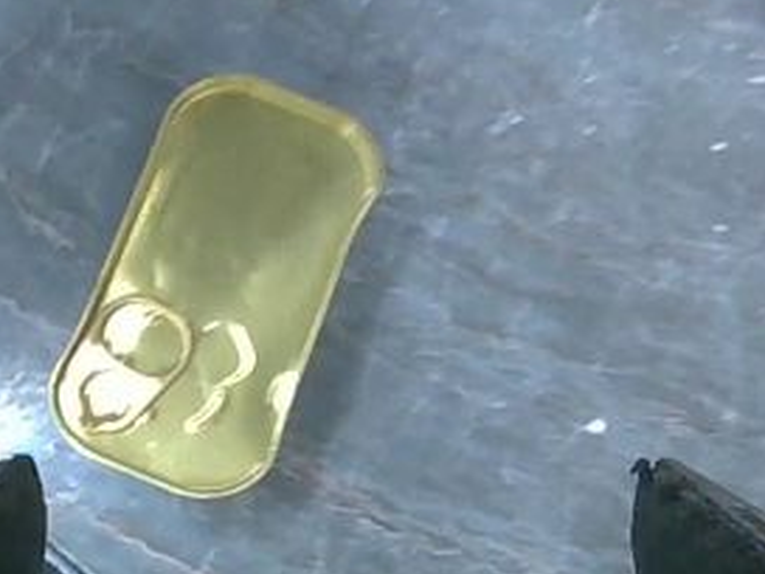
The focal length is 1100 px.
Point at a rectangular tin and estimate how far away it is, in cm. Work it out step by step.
Position in the image: (184, 364)
Edge pixels: (140, 475), (292, 94)
Apparent size = √((292 − 140)² + (475 − 94)²) = 410 px
Real size ≈ 10.0 cm
Distance = focal length × real size / apparent size = 1100 × 10.0 / 410 = 26.8 cm
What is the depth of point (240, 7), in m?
0.327
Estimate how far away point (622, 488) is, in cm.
31.5
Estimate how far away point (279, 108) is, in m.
0.271
